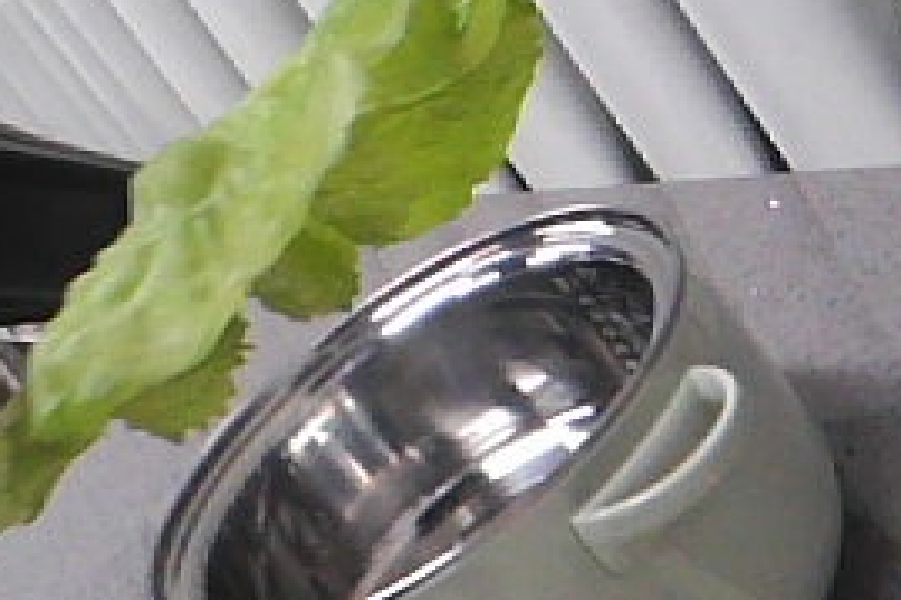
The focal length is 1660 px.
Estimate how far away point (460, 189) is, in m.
0.282
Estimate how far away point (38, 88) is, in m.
1.435
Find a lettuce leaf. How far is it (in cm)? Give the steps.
Location: (376, 132)
Edges: (182, 142), (346, 306)
Size in the image = √((346 - 182)² + (306 - 142)²) = 232 px
Actual size ≈ 4.0 cm
Depth = focal length × actual size / size in the image = 1660 × 4.0 / 232 = 28.6 cm
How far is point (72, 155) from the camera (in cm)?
29.9
